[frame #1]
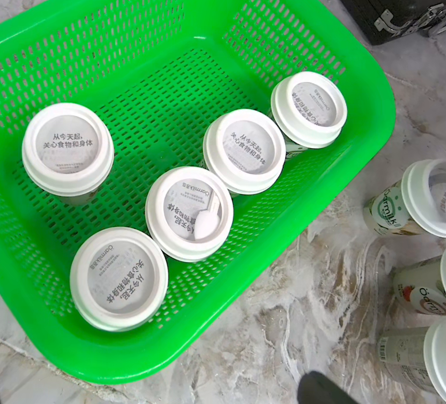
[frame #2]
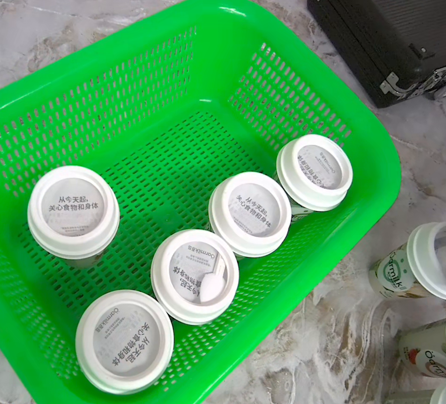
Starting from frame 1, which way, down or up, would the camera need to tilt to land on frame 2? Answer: up
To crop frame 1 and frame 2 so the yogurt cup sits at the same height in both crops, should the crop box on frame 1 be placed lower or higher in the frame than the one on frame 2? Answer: higher
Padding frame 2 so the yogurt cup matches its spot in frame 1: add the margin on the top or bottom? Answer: bottom
